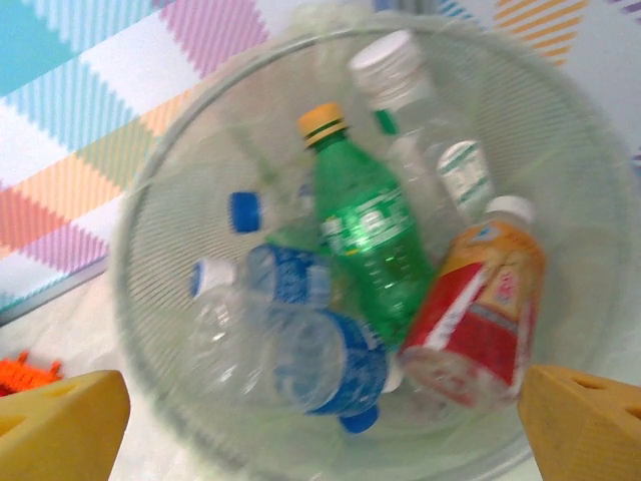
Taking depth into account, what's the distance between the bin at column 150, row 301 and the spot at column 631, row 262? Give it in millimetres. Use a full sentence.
The distance separating the bin at column 150, row 301 and the spot at column 631, row 262 is roughly 230 millimetres.
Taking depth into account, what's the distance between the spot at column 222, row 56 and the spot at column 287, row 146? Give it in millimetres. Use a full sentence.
The distance separating the spot at column 222, row 56 and the spot at column 287, row 146 is roughly 194 millimetres.
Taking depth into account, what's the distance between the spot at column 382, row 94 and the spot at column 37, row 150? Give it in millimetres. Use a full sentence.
The distance separating the spot at column 382, row 94 and the spot at column 37, row 150 is roughly 402 millimetres.
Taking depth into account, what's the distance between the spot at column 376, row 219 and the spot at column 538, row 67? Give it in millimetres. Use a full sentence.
The distance separating the spot at column 376, row 219 and the spot at column 538, row 67 is roughly 116 millimetres.
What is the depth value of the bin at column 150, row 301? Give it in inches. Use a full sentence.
Along the camera's viewing axis, the bin at column 150, row 301 is 8.8 inches out.
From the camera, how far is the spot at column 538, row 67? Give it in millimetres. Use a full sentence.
The z-distance from the camera to the spot at column 538, row 67 is 202 millimetres.
